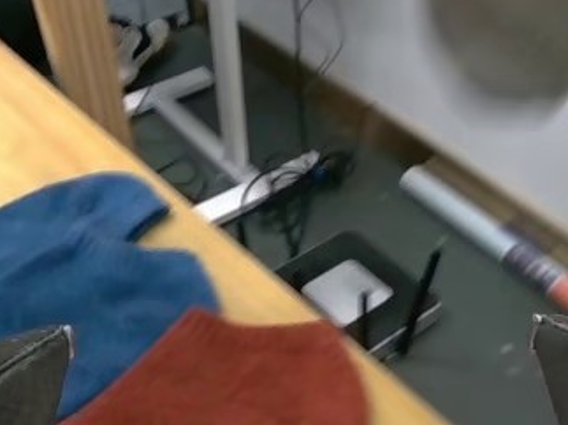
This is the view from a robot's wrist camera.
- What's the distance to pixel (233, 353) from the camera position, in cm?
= 28.3
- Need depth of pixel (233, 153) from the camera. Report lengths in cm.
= 133.1
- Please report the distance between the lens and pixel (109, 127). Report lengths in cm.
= 53.8
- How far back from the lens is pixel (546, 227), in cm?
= 117.2
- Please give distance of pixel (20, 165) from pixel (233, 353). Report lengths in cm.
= 20.7
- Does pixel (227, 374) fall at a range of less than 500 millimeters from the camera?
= yes
